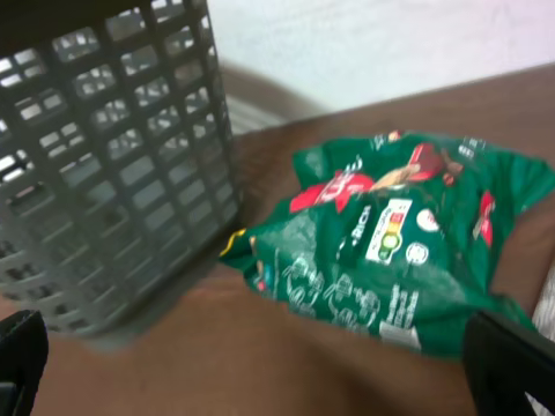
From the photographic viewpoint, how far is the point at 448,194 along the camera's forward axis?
0.257 meters

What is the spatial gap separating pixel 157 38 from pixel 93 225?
0.135 m

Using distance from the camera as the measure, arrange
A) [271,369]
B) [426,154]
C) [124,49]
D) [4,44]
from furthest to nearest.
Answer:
[426,154] > [271,369] > [124,49] > [4,44]

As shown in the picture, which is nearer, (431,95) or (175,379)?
(175,379)

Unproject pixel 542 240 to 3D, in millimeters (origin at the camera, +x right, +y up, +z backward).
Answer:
(215, -27, -314)

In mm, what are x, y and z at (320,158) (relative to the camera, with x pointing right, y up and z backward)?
(47, 54, -413)

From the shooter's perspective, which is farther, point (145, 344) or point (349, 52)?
point (349, 52)

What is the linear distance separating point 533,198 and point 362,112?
31.1 cm

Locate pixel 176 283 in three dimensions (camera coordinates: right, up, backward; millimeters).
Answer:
(-98, -73, -358)

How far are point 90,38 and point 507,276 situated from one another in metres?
0.336

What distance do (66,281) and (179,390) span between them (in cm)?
11.7

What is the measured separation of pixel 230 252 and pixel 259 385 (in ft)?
0.350

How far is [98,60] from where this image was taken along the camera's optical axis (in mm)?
221

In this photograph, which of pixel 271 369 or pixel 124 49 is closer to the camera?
pixel 124 49

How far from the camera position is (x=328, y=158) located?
40.8 centimetres

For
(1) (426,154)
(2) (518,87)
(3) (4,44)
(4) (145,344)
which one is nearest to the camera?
(3) (4,44)

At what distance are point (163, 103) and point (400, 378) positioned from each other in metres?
0.249

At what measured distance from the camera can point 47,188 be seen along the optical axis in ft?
0.745

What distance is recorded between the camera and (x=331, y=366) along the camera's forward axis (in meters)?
0.269

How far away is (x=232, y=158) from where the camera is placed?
345 mm

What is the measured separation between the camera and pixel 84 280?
26.6 cm

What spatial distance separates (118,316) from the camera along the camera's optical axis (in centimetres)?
30.4

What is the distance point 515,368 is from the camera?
7.9 centimetres
